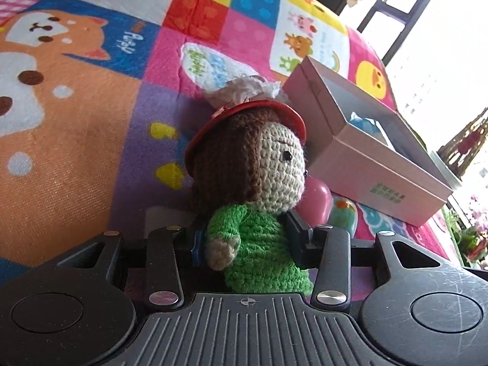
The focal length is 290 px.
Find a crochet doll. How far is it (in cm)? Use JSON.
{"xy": [245, 162], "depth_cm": 12.6}
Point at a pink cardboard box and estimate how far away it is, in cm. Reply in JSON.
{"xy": [401, 183], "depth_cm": 25.6}
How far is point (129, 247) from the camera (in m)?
0.09
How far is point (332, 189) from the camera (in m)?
0.26
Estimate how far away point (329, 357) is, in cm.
4.2
